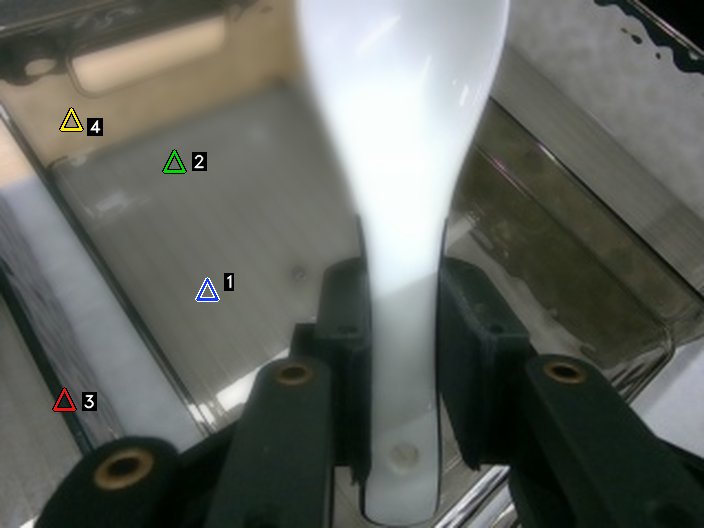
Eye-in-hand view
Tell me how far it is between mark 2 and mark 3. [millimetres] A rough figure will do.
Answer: Close to 165 mm.
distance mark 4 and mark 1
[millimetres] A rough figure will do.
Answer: I'd say 111 mm.
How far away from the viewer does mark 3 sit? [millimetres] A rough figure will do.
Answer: Estimated at 133 mm.
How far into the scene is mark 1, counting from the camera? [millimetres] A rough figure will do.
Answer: Its depth is about 235 mm.
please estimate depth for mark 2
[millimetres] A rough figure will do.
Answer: The depth is 267 mm.
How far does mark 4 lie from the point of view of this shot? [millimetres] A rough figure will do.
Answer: Close to 241 mm.
